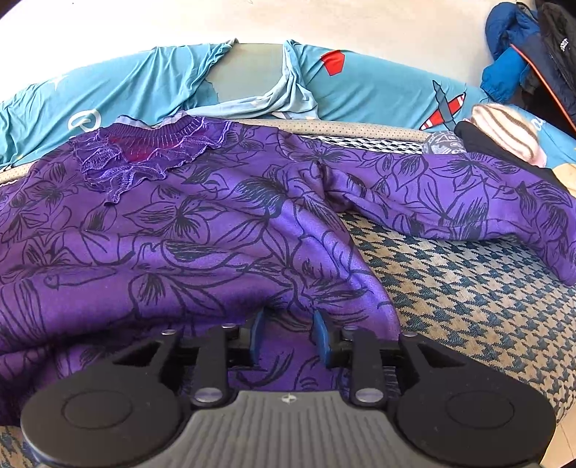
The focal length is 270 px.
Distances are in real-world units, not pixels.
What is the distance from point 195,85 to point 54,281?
403 mm

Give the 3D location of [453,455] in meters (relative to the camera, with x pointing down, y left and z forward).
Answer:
(0.041, -0.031, 0.031)

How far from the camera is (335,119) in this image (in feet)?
1.60

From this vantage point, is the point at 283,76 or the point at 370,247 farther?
the point at 283,76

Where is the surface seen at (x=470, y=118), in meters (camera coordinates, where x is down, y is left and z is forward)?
(-0.307, -0.468, 0.547)

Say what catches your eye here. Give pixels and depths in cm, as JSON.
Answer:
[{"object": "houndstooth bed cover", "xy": [469, 300], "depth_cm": 18.5}]

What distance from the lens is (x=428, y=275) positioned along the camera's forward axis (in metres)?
0.21

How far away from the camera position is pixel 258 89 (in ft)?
1.44

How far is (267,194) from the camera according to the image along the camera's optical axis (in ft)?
0.80

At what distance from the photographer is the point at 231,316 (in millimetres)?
149

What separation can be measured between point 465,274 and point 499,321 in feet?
0.18

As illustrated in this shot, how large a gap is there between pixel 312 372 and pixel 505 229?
0.703 ft

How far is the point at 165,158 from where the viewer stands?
0.33 metres

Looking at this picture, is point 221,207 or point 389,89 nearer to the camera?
point 221,207

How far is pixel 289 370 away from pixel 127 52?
0.62 metres

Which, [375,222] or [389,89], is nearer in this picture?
[375,222]

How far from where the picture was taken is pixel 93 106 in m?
0.36

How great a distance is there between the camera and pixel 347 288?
181mm
